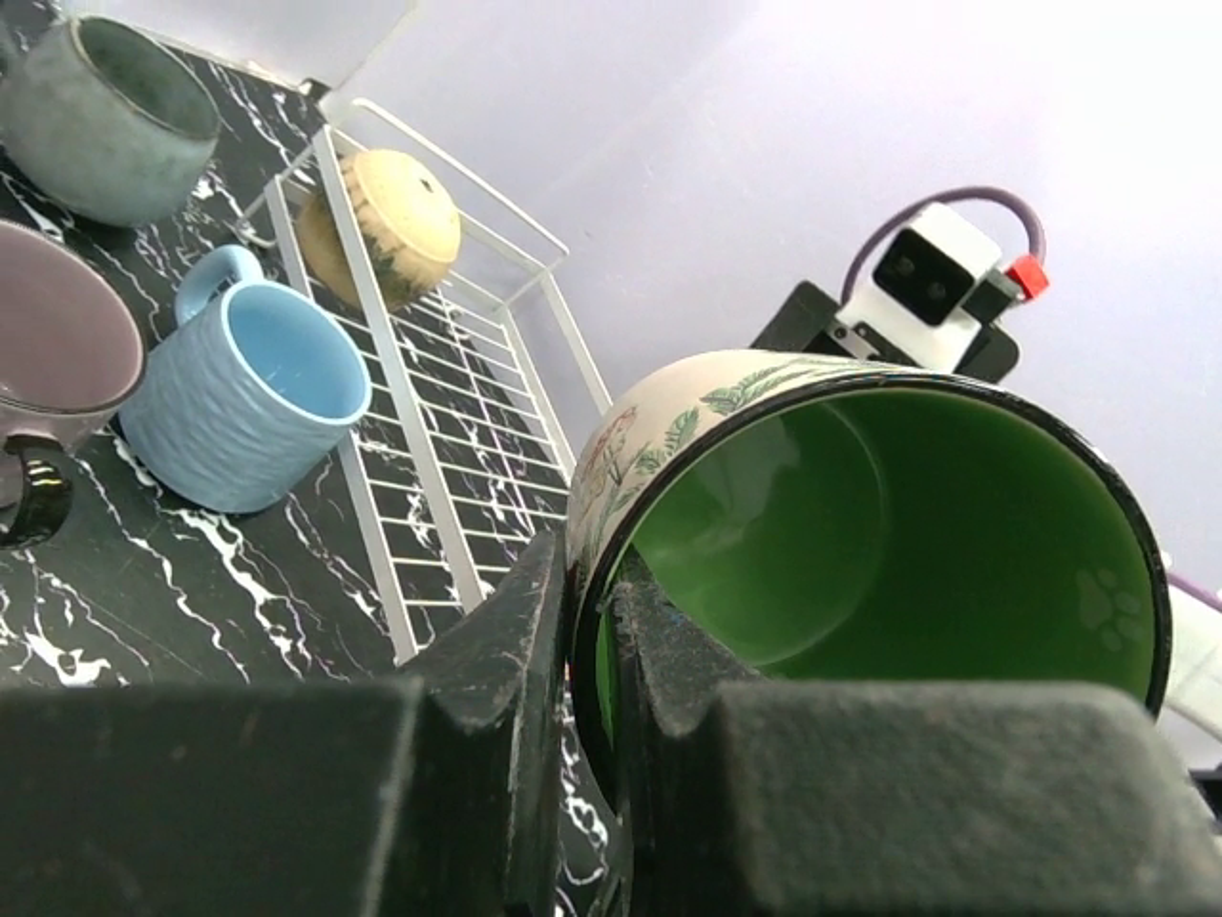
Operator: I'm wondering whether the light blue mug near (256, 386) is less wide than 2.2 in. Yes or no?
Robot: No.
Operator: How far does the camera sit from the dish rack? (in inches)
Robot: 24.8 in.
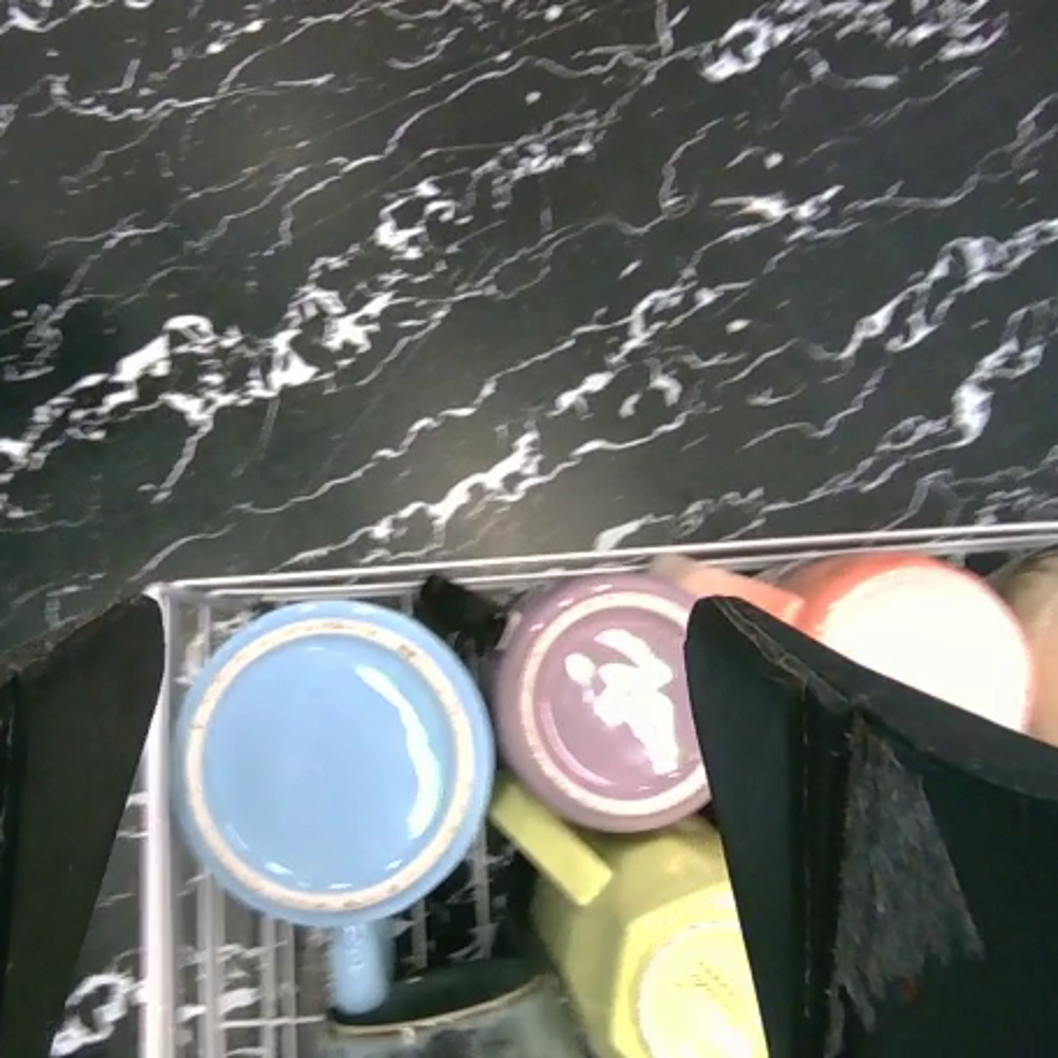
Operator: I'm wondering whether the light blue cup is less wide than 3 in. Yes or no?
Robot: No.
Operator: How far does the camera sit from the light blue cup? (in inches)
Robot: 11.3 in.
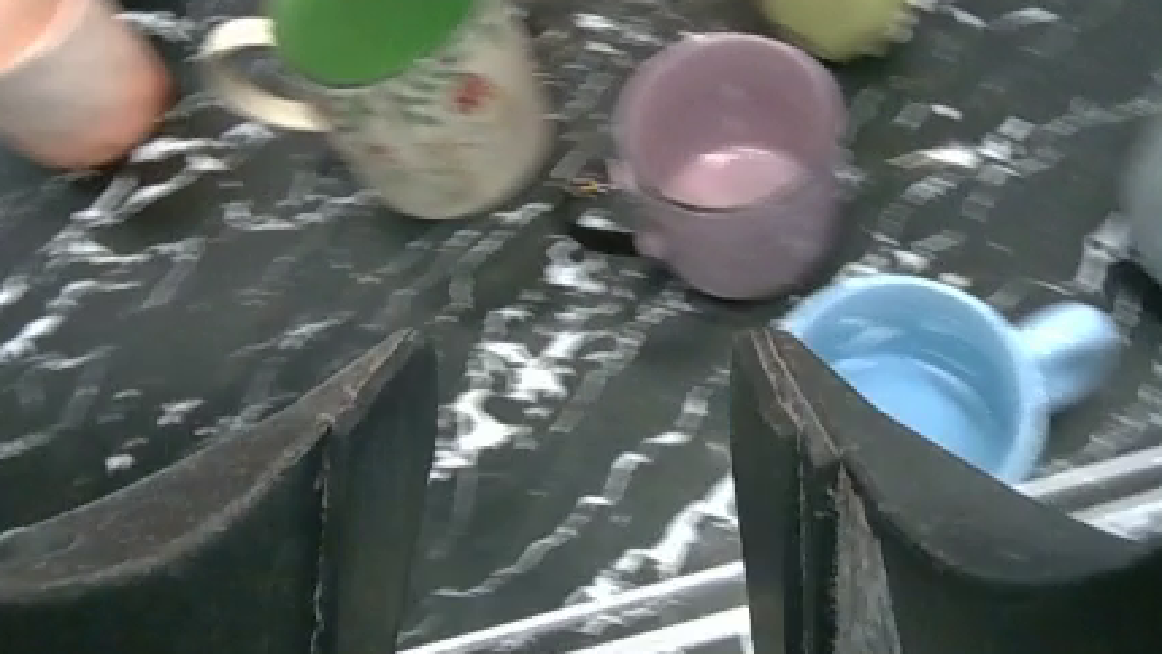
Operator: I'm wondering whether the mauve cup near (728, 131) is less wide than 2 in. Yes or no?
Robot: No.
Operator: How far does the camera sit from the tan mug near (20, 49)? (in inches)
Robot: 21.8 in.
